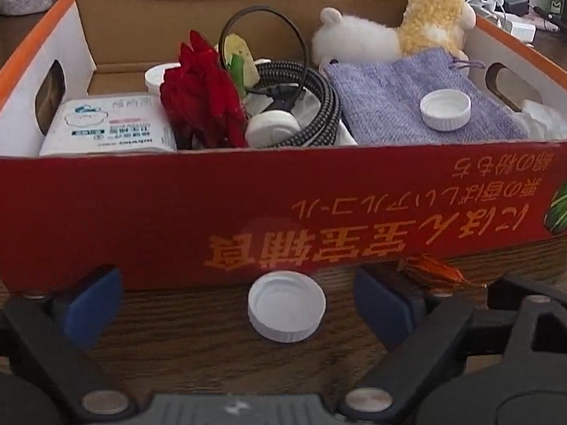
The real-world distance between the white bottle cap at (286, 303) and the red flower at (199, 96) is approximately 9.6 centimeters.
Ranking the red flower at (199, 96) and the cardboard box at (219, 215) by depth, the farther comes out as the red flower.
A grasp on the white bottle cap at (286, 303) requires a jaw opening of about 3.0 centimeters.
